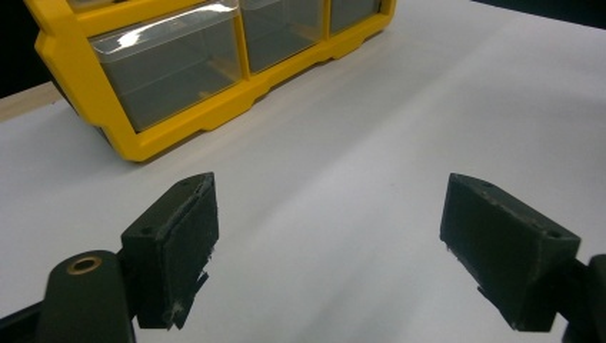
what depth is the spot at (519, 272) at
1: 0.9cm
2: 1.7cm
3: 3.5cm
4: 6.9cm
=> 4
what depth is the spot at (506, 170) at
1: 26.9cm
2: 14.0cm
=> 1
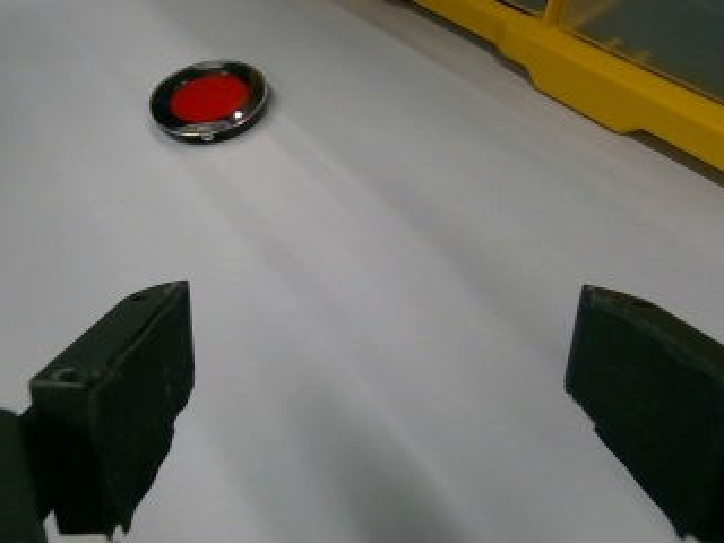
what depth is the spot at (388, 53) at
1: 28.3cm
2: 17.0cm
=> 1
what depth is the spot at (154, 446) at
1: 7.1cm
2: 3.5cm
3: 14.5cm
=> 1
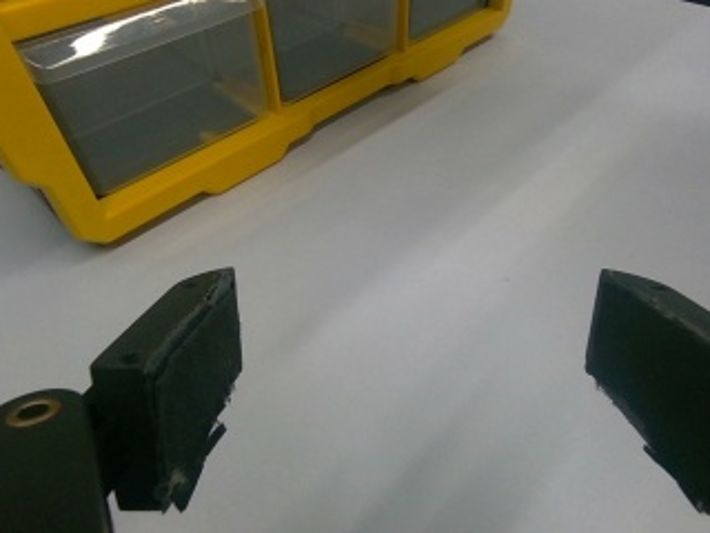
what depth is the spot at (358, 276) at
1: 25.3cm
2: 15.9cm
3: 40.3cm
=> 1
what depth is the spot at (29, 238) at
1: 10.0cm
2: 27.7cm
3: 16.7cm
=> 2
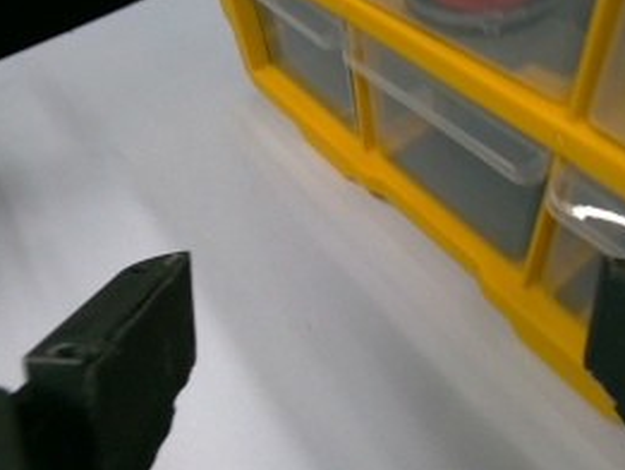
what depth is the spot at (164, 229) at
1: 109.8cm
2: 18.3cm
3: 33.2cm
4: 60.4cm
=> 3
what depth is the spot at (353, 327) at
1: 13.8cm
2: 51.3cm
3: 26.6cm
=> 3
